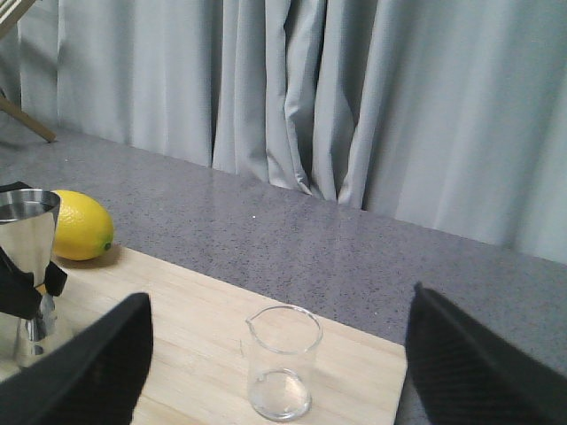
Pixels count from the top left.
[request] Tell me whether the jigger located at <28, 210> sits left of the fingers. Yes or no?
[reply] yes
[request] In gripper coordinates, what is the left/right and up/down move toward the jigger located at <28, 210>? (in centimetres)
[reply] 17.2 centimetres left / 3.7 centimetres down
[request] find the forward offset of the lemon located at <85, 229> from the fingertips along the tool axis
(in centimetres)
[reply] approximately 27.7 centimetres
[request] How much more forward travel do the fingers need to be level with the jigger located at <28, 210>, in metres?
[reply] approximately 0.178 metres
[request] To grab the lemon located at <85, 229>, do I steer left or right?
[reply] left
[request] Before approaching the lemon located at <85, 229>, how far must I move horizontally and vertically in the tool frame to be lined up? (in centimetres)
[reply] 18.5 centimetres left / 9.6 centimetres down
